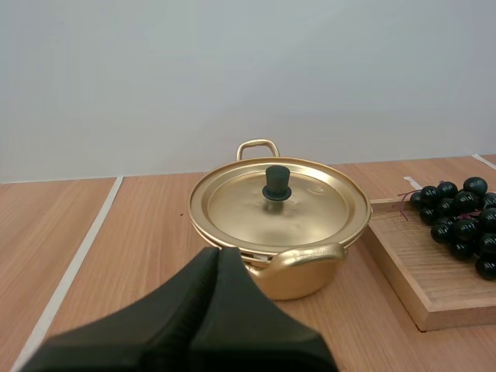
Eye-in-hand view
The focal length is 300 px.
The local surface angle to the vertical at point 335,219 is 84 deg.
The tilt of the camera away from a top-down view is 59 deg.
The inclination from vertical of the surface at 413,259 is 89 deg.
